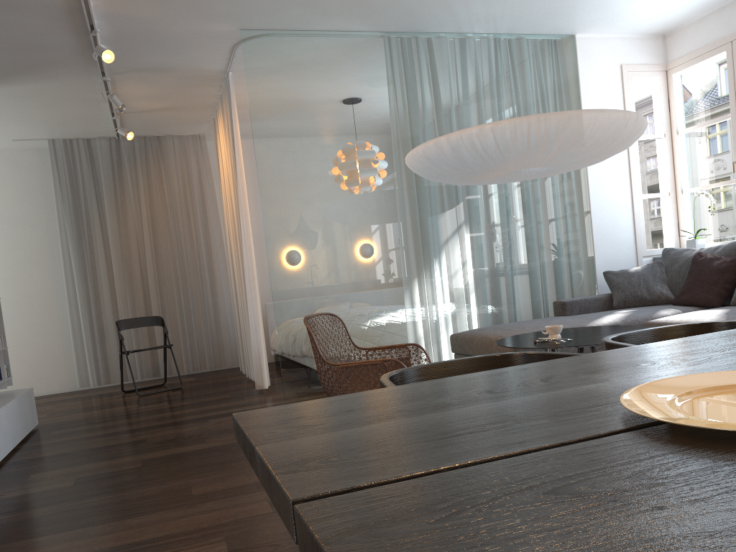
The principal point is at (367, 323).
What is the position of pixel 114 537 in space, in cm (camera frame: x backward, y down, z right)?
(-249, 84, -99)

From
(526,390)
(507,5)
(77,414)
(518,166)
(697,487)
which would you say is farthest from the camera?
(77,414)

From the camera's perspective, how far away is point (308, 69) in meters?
4.75

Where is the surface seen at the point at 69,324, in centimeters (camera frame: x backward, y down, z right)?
(-730, 1, -343)

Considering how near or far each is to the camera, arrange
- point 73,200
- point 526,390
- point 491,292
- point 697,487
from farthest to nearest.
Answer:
point 73,200 → point 491,292 → point 526,390 → point 697,487

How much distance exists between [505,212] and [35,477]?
12.8 ft

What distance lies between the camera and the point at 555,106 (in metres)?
5.42

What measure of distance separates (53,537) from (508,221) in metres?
4.06

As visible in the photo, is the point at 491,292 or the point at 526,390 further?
the point at 491,292

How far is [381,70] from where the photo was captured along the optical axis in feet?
16.1

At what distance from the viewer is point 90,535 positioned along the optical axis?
8.36 ft

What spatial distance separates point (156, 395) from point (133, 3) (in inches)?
140

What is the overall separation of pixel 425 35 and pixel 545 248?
1.99 metres

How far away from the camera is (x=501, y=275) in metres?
5.30

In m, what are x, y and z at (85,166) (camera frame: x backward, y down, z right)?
(-7.00, -1.73, -3.11)

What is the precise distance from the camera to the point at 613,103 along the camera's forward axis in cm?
560

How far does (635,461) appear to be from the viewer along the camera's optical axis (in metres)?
0.64

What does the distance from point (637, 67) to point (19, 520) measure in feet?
19.0

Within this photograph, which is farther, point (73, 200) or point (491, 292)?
point (73, 200)

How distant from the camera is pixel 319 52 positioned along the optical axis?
15.6 ft

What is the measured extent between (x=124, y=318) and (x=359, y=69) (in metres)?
4.02

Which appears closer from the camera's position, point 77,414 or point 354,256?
point 354,256

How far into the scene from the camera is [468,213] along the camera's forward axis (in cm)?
519
